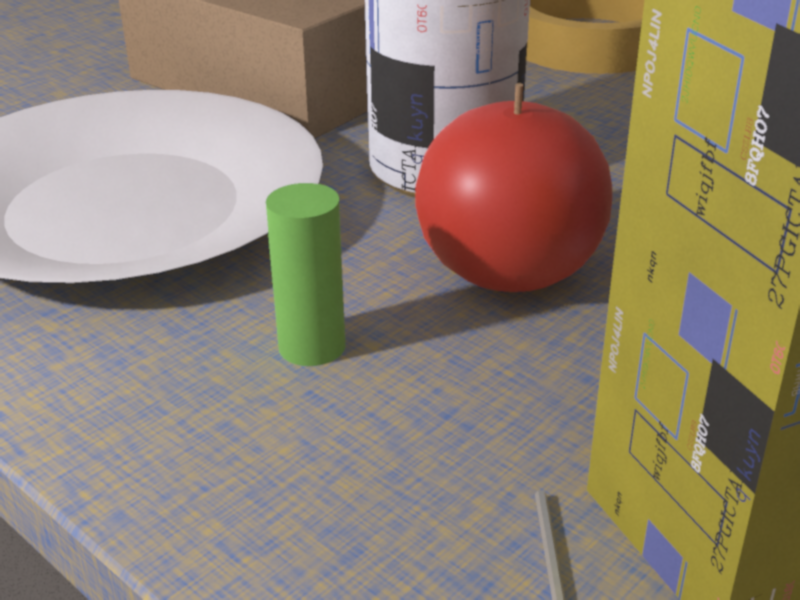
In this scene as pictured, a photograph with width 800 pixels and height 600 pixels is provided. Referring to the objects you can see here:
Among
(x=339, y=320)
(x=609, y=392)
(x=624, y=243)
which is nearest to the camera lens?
(x=624, y=243)

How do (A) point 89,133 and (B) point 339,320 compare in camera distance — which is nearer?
(B) point 339,320

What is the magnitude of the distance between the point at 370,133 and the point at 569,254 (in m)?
0.129

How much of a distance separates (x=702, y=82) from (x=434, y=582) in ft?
0.471

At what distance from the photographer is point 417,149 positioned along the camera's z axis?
439 mm

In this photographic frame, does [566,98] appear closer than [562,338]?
No

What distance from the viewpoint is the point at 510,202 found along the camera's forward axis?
0.355m

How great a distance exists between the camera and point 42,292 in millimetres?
399

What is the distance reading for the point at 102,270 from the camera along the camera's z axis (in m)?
0.385

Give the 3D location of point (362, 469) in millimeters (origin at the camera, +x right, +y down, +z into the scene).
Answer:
(-11, 50, 318)

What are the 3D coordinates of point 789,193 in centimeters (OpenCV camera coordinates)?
(7.3, -2.0, 20.3)

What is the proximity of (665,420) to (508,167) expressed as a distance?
0.400ft

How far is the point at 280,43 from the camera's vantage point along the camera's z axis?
1.590ft

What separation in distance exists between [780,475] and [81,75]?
17.64 inches

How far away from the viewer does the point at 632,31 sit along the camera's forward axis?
0.557 m

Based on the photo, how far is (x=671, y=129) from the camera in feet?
0.762

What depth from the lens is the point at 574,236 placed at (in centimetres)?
36.4
